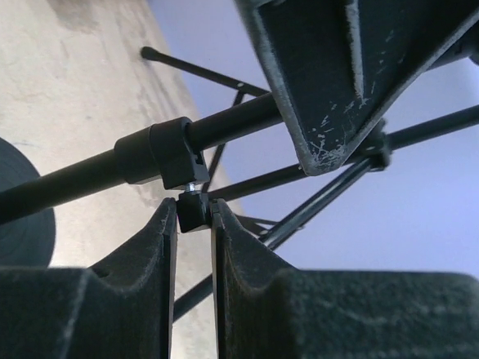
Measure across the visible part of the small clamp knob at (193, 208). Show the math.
Physical span ≈ 1.7 cm
Edges: (189, 186), (197, 230)
Span in the image = √((197 − 189)² + (230 − 186)²) = 45 px
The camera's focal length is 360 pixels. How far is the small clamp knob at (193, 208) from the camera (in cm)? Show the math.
Depth = focal length × physical span / span in the image = 360 × 1.7 / 45 = 13.6 cm
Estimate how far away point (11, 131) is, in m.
0.250
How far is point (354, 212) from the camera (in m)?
0.713
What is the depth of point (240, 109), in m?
0.135
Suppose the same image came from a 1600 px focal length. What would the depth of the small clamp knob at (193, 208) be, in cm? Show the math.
Depth = focal length × physical span / span in the image = 1600 × 1.7 / 45 = 60.4 cm
